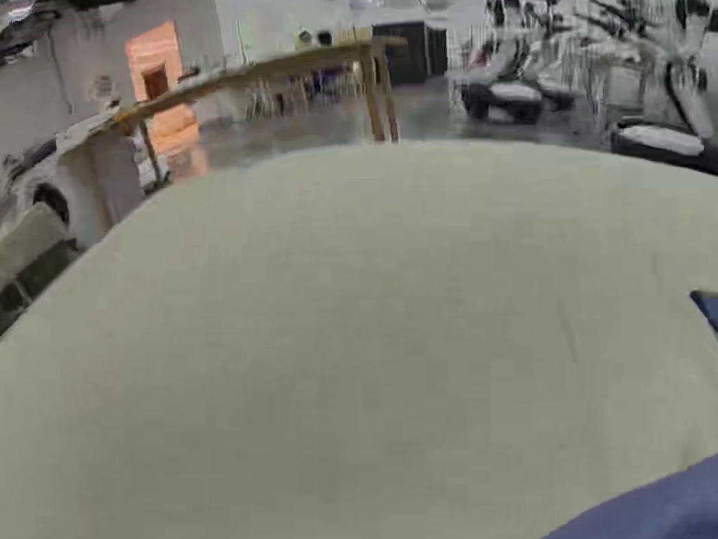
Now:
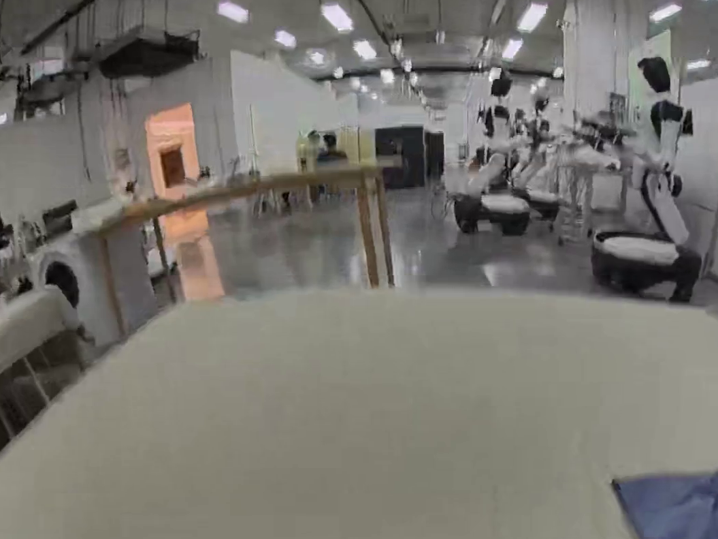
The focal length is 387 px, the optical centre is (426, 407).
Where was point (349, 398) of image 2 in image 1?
[374, 219]
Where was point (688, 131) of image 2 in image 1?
[715, 28]
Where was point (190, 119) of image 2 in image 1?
[172, 36]
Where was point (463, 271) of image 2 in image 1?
hidden
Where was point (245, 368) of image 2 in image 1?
[249, 212]
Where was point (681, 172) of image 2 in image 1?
[707, 68]
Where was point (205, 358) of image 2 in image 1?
[204, 214]
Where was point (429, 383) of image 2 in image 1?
[466, 203]
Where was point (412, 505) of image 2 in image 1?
[465, 304]
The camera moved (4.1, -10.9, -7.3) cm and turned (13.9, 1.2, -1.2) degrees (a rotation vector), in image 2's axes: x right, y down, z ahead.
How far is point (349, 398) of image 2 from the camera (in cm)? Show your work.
Match in image 1: (374, 219)
Lens distortion: too large to triangulate
Estimated depth: about 55.4 cm
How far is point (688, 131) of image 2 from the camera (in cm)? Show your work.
Match in image 1: (715, 28)
Lens distortion: too large to triangulate
Estimated depth: about 154.3 cm
